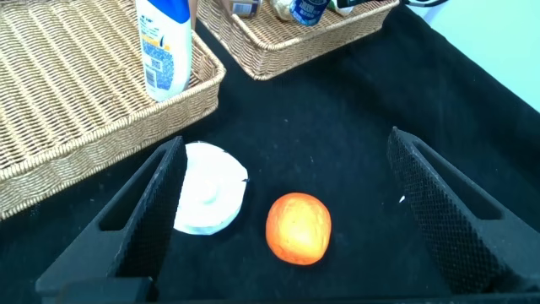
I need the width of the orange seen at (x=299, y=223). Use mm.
66 mm.
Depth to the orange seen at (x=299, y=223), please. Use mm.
274 mm.
